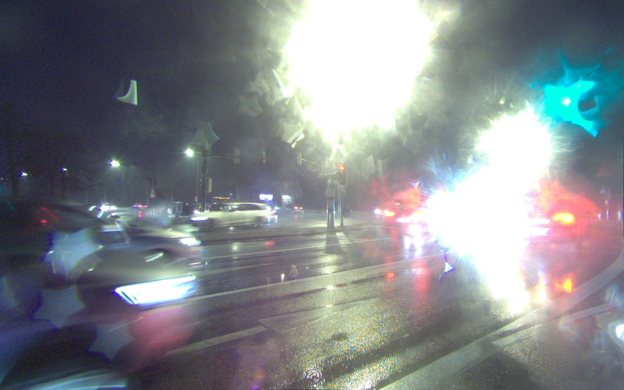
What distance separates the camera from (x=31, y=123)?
80.4ft

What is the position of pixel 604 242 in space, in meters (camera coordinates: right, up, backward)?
(9.90, -1.50, -10.93)

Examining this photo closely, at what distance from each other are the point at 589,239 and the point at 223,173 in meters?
57.1

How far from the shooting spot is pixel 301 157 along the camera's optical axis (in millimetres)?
33442

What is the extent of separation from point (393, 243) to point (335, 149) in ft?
26.3

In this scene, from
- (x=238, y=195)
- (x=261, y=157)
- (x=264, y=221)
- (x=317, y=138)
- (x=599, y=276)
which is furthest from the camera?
(x=238, y=195)

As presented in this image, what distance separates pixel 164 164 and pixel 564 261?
7659cm

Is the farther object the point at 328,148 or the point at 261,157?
the point at 261,157

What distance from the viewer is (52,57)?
134 centimetres

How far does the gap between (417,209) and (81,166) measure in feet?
113

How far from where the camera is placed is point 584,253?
9.07 metres

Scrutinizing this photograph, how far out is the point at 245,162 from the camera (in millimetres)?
62676

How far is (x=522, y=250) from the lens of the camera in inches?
367

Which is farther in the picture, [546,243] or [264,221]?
[264,221]

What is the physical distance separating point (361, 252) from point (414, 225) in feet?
7.06

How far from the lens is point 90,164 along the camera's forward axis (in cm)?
3189

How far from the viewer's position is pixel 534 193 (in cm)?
988

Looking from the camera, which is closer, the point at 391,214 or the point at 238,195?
the point at 391,214

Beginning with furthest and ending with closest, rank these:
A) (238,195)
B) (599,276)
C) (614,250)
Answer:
(238,195) → (614,250) → (599,276)

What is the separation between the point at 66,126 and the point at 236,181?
89.6 ft

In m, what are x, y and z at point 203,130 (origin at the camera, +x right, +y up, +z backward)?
(-9.01, 5.26, -26.05)

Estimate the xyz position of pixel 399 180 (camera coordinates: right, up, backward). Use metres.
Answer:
(12.81, 2.49, -48.19)

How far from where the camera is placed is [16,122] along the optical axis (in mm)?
22830
